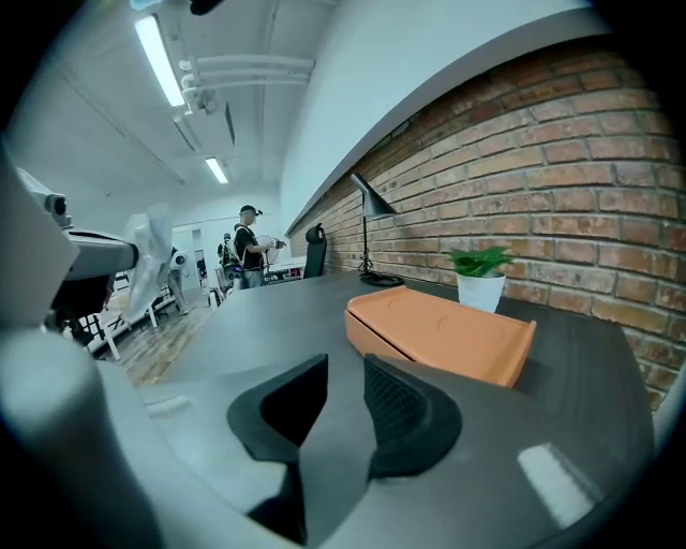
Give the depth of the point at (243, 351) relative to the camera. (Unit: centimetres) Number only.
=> 28.2
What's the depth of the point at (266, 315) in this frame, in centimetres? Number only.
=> 46.4
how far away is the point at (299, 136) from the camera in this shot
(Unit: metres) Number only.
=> 1.600
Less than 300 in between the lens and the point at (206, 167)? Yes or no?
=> yes
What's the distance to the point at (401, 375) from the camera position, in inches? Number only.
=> 2.9
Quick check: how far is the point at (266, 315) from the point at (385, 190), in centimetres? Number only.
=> 79.0
